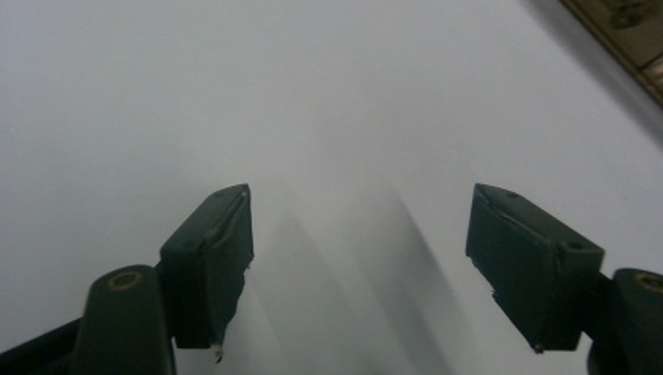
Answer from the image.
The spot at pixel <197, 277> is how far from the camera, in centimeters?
Close to 6.5 centimeters.
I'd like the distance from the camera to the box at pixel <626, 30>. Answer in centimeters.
The box at pixel <626, 30> sits about 17.3 centimeters away.
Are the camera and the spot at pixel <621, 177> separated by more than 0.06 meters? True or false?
True
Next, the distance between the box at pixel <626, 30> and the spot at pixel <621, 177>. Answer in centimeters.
Straight line: 8.0 centimeters.
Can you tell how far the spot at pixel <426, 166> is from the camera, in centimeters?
Approximately 14.2 centimeters.
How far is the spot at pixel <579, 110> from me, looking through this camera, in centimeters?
Maybe 16.6 centimeters.
